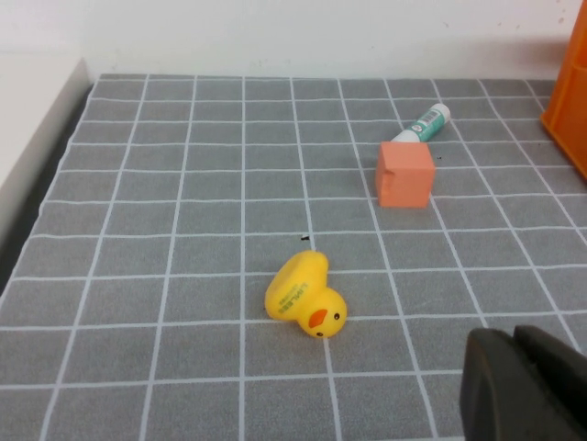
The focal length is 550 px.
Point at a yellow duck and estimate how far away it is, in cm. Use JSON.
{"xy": [298, 296], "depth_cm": 30.9}
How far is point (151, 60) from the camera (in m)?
0.60
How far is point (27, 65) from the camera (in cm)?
57.4
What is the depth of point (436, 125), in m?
0.50
